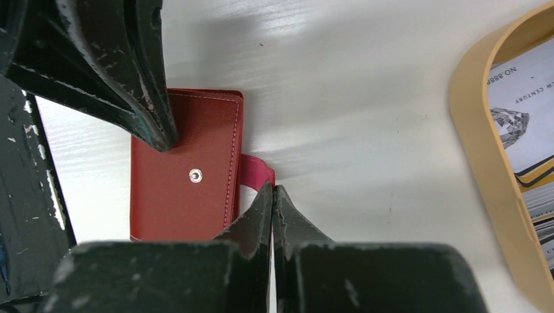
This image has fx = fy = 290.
**distance from camera to the tan tray seen at (484, 170)? Round it. Tell me briefly.**
Somewhere near 16 centimeters.

**distance from camera to pixel (499, 280)? Round it. Tell me briefly.**
Somewhere near 19 centimeters.

**distance from camera to pixel (51, 272)? Round it. Tell me briefly.**
Somewhere near 22 centimeters.

**distance from camera to pixel (507, 190)? Round it. Tell me briefly.**
Somewhere near 15 centimeters.

**distance from camera to pixel (167, 161)? Round it. Tell me briefly.**
Somewhere near 18 centimeters.

**distance from camera to pixel (151, 61)? Round it. Tell me briefly.**
Somewhere near 12 centimeters.

**Note to self: check how much farther pixel (254, 173) is from the camera than pixel (189, 286). Round it. Answer in a sentence.**
Depth difference is 16 centimeters.

**Next, the distance between pixel (151, 61) and the tan tray seen at (484, 170). Round it. Tell me briefly.**
Close to 18 centimeters.

